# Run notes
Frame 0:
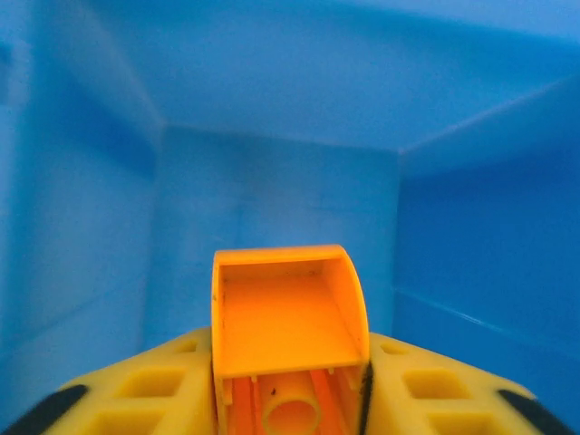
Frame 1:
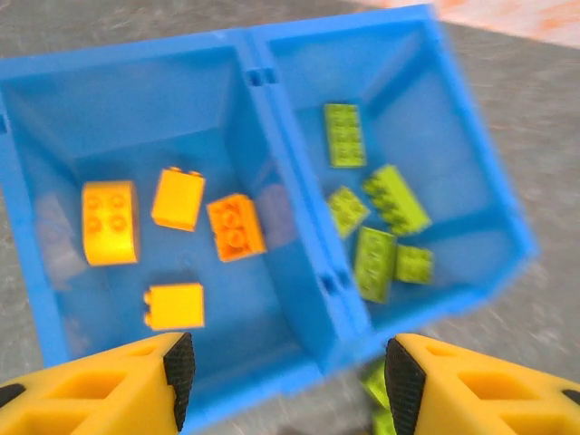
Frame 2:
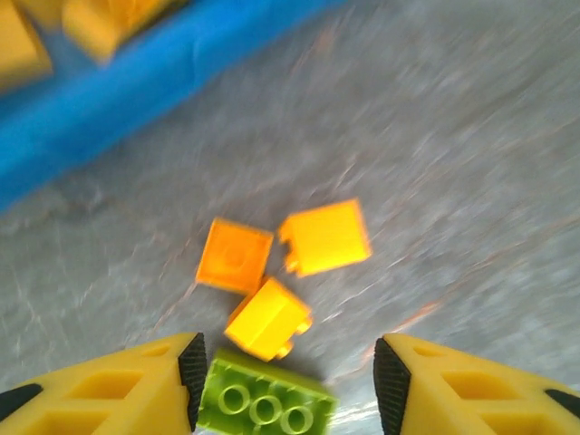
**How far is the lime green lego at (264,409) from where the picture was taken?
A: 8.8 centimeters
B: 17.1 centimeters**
B

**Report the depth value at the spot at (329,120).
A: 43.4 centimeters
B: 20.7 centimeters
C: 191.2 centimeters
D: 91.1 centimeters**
B

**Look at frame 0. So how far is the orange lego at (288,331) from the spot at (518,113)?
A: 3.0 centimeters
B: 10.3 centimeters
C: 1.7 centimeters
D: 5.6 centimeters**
B

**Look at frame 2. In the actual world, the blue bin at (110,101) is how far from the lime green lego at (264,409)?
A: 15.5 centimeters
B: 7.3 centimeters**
A

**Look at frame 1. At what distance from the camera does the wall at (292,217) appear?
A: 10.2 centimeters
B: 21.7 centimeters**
B

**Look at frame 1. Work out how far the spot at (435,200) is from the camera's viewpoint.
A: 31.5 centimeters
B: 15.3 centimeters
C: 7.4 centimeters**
A

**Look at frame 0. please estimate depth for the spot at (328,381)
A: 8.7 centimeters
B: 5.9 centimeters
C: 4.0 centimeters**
A

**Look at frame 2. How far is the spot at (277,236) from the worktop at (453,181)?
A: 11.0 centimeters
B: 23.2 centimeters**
A

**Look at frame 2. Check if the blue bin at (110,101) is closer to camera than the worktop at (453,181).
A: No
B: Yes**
B

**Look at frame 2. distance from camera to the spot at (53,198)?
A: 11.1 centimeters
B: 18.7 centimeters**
B

